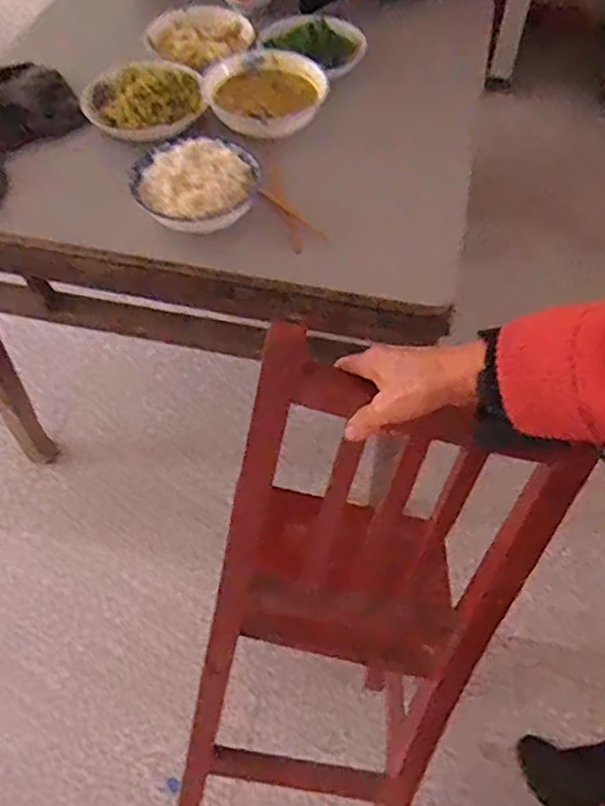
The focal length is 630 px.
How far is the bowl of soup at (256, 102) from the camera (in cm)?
92.6
